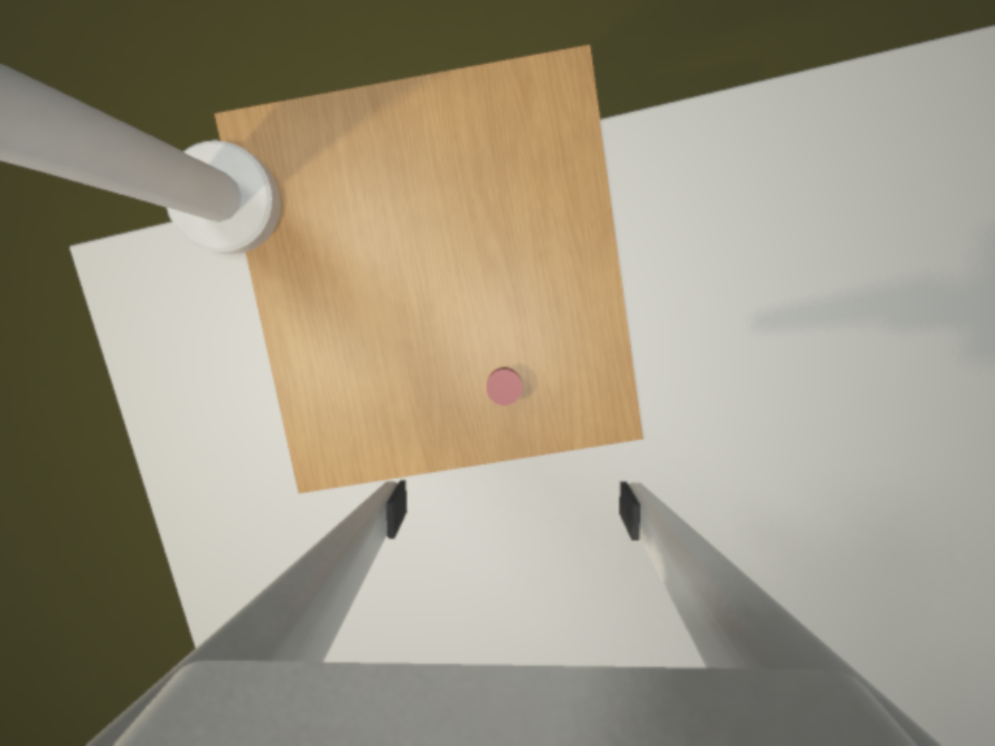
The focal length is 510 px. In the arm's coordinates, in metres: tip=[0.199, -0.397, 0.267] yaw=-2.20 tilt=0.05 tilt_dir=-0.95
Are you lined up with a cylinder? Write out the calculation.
Cylinder: at (504, 386)
Spot straight below the gripper: (506, 378)
Gap right in the image ≈ -0.002 m
Gap up in the image ≈ -0.006 m
Image right, in the arm's axes = (cos(yaw), sin(yaw)) = (cos(-2.20), sin(-2.20)) = (-0.589, -0.808)
Image up, in the arm's axes = (-sin(yaw), cos(yaw)) = (0.808, -0.589)
Move = gap right * image right + gap up * image up = -0.002 * (-0.589, -0.808) + (-0.006) * (0.808, -0.589) = (-0.004, 0.005) m
New position = tip + move = (0.199, -0.397) + (-0.004, 0.005) = (0.195, -0.392) m
Length of the move = sqrt((-0.004)^2 + 0.005^2) = 0.006 m
Lined up (within 0.02 m)? 0.006 < 0.02, so yes
